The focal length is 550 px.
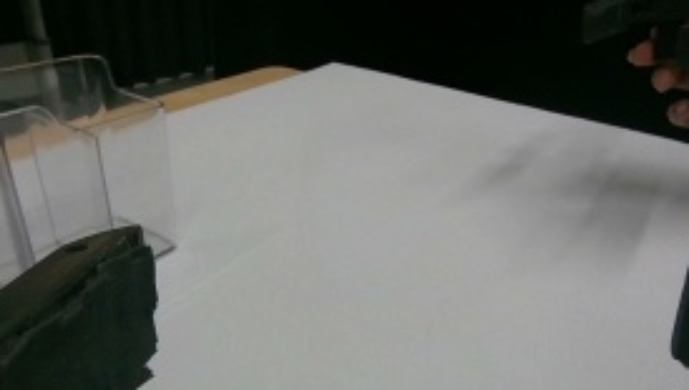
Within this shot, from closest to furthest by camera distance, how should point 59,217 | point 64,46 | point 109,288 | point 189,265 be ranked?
point 109,288, point 59,217, point 189,265, point 64,46

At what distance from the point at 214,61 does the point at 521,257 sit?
1.39 m

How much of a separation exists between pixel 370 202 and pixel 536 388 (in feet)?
0.61

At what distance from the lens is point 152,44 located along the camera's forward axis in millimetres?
2383

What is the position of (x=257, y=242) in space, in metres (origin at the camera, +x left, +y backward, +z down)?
(0.052, -0.332, 0.030)

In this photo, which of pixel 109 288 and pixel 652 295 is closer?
pixel 109 288

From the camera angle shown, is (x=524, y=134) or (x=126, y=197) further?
(x=524, y=134)

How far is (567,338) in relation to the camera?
0.883 ft

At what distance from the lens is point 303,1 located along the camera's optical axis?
4.753 feet

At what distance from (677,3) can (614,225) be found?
0.15 m

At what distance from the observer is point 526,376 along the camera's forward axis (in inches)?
9.61

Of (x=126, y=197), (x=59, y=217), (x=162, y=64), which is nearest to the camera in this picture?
(x=59, y=217)

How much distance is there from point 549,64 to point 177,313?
3.360ft

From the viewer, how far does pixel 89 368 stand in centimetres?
7.3

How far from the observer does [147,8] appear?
230.4cm

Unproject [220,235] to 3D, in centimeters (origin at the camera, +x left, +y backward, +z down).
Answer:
(7.6, -33.7, 2.5)

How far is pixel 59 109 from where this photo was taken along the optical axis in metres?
0.29

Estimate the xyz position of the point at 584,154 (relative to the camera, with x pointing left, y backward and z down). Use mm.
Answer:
(-222, -498, -37)

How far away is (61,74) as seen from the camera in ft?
0.95

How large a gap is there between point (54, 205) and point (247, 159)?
0.21 metres

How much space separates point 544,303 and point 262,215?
185mm

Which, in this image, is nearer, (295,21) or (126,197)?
(126,197)

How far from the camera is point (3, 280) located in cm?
23.5
